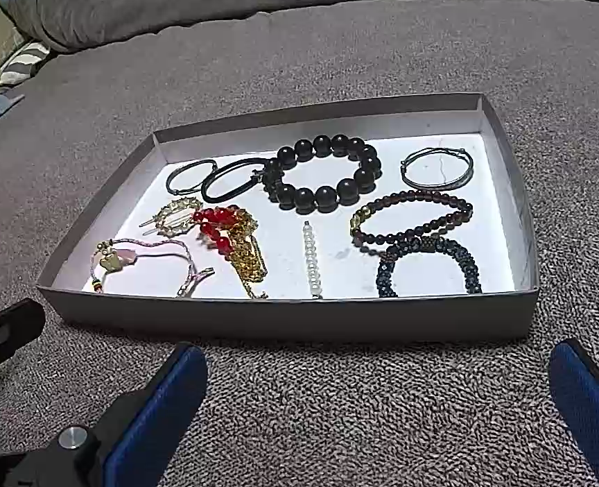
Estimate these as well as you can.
Q: Is there a pearl hair clip in this image?
A: Yes
Q: camera distance: the surface at (x=116, y=238) less than the surface at (x=518, y=275)?
A: No
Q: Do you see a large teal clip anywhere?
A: No
Q: Let me know the depth of the surface at (x=393, y=364). Reply in plain English.
A: 190mm from the camera.
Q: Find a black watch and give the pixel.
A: I can't find the black watch in this picture.
